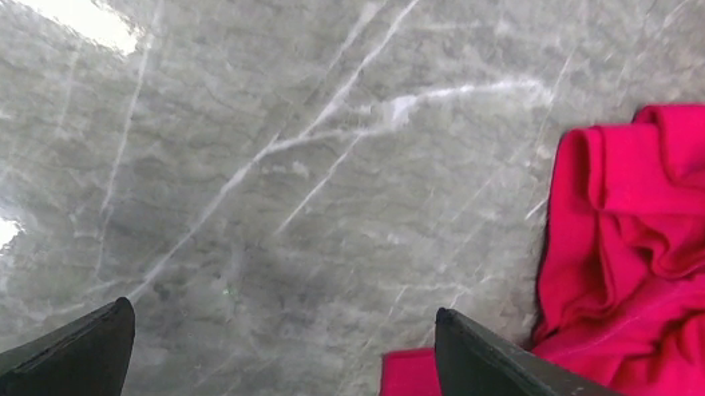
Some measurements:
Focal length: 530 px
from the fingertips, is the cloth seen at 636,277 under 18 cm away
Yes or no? no
